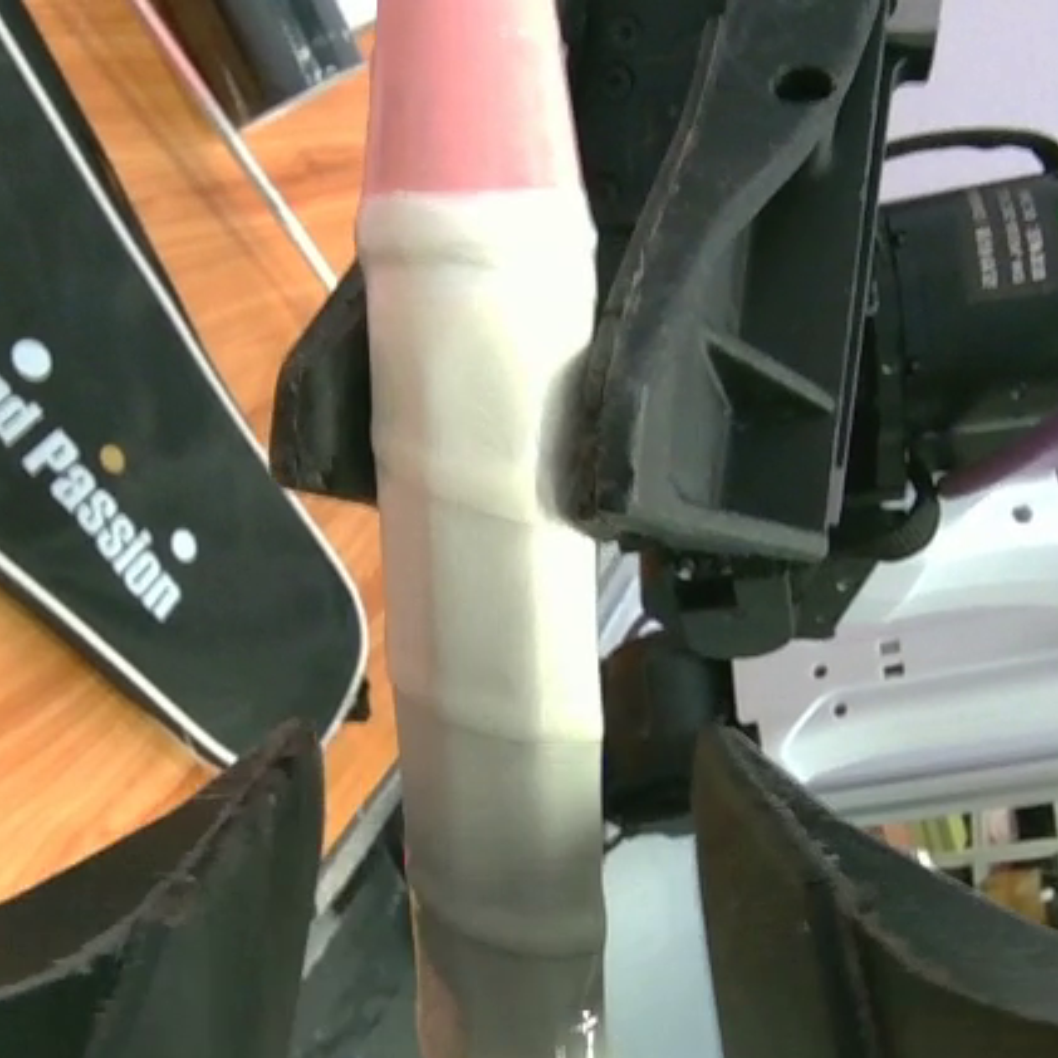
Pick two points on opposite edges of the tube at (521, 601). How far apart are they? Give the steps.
True size ~ 2.2 cm
Edges: (387, 605), (596, 600)
Size in pixels = sqrt((596 - 387)**2 + (605 - 600)**2) = 209 px
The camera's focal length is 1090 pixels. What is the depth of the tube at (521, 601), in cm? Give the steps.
Depth = focal length * true size / size in pixels = 1090 * 2.2 / 209 = 11.5 cm
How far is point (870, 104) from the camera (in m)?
0.161
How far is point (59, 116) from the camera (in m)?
0.377
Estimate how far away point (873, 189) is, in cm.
17.0
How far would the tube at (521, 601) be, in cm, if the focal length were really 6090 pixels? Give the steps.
Depth = focal length * true size / size in pixels = 6090 * 2.2 / 209 = 64.1 cm
